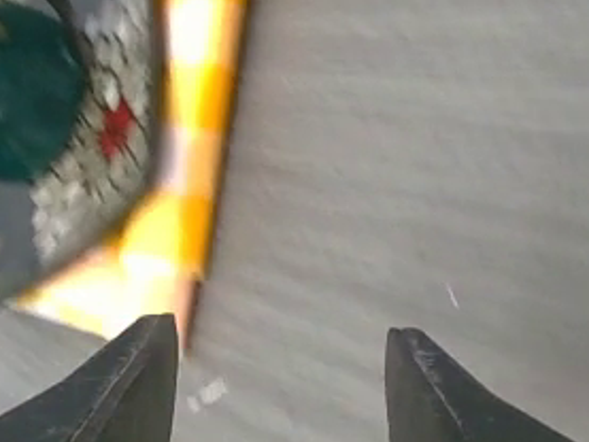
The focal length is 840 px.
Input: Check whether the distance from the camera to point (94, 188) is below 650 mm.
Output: Yes
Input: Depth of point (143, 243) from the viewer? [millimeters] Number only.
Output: 316
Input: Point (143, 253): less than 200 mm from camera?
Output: No
